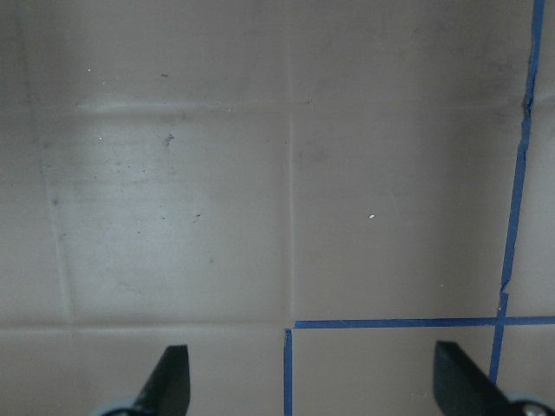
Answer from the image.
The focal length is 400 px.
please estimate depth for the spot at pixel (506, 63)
0.381 meters
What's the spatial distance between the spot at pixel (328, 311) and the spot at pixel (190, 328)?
0.156 meters
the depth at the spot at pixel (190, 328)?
0.451 meters
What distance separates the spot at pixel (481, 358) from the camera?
0.457 meters
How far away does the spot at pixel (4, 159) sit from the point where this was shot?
0.406 meters
